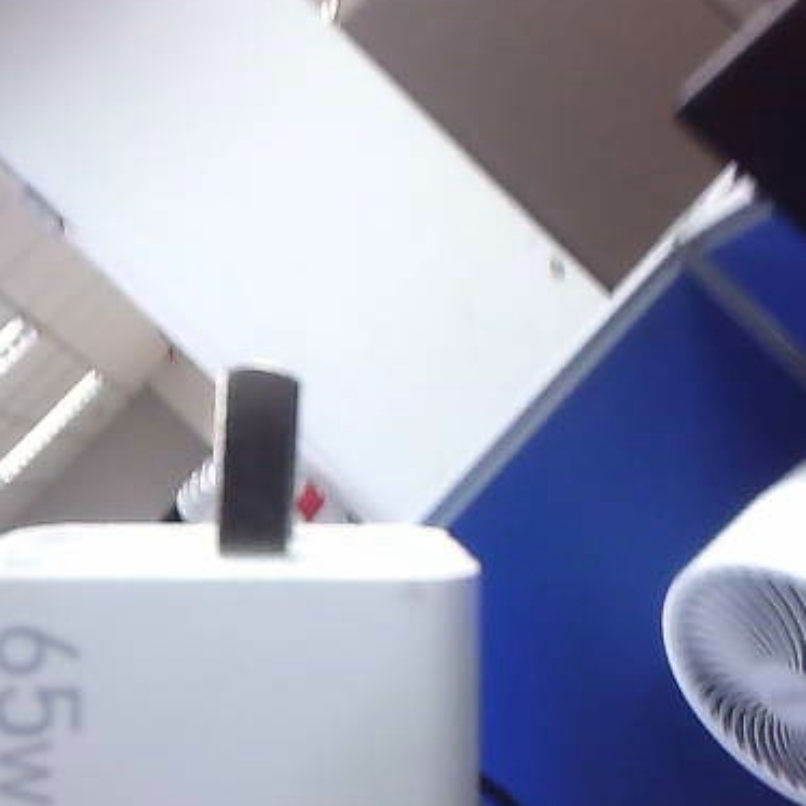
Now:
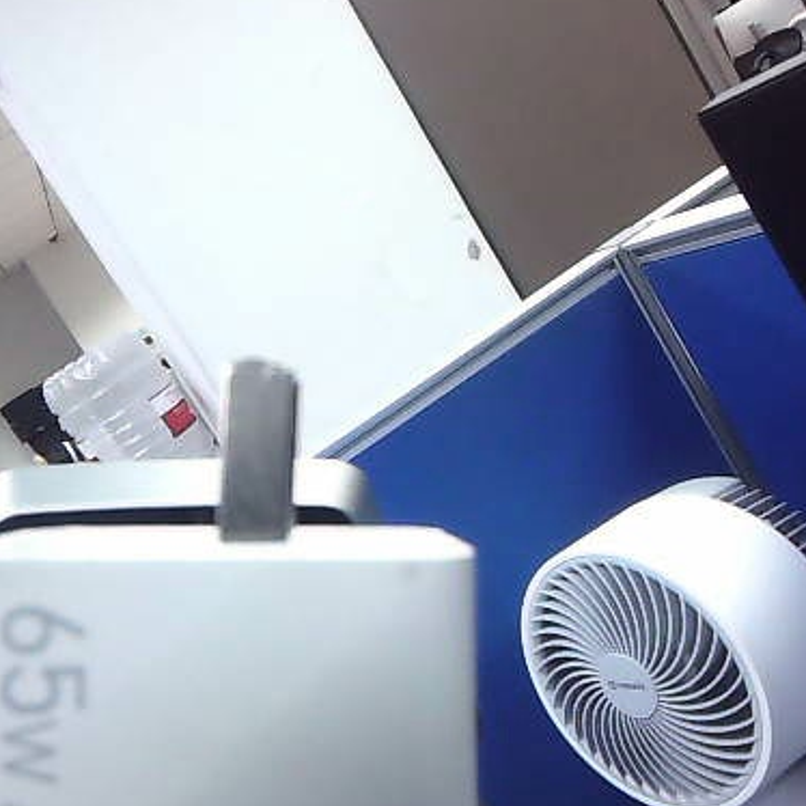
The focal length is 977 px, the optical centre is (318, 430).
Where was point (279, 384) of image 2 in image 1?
moved
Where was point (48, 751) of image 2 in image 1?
moved
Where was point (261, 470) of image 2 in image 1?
moved
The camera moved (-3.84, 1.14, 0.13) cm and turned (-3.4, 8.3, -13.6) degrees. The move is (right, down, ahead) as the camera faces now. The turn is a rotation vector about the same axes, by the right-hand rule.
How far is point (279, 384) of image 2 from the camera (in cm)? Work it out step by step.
Same point in image 1: it moved, so can't triangulate
Estimated depth ~ 8.7 cm
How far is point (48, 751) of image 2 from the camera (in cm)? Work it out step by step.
Same point in image 1: it moved, so can't triangulate
Estimated depth ~ 7.6 cm
